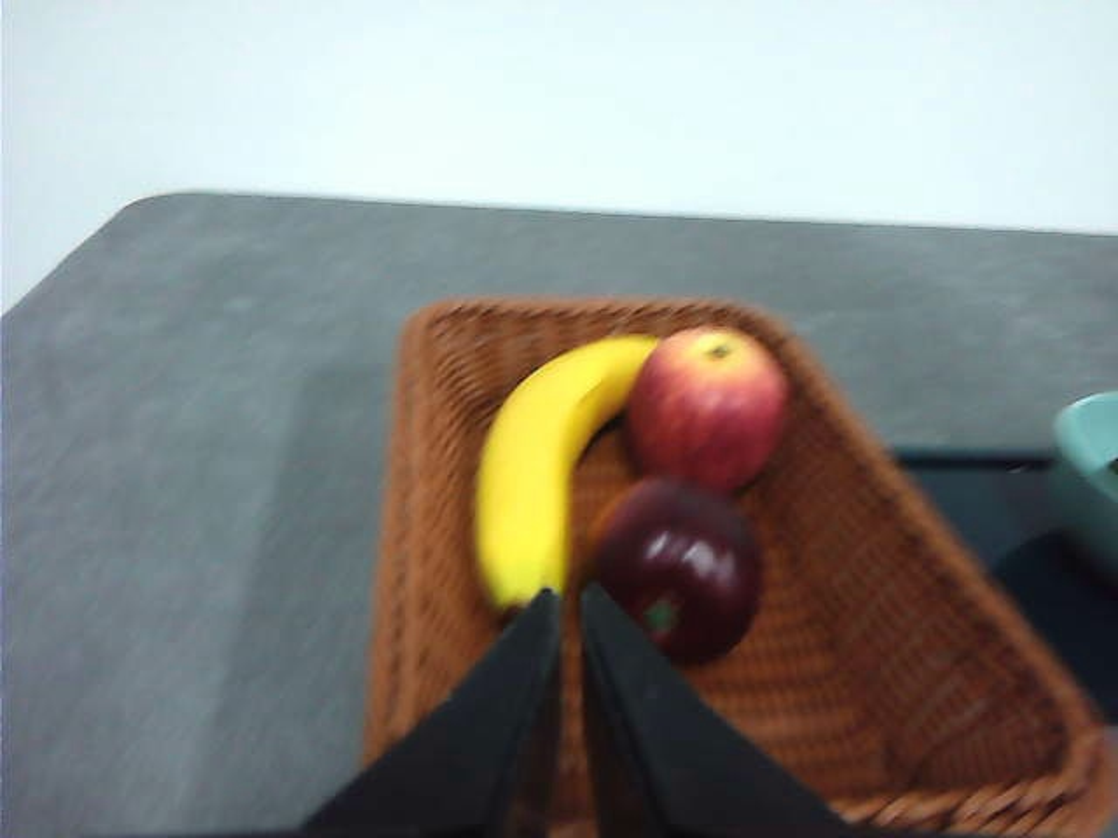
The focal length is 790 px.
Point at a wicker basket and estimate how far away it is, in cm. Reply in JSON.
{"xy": [872, 611], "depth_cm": 28.7}
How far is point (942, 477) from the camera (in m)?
0.410
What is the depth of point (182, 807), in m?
0.240
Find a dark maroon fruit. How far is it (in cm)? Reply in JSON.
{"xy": [678, 563], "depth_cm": 25.9}
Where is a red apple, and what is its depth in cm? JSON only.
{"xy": [704, 405], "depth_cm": 32.9}
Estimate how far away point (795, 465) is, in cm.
35.2
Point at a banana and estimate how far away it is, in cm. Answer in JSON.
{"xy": [533, 461], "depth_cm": 31.6}
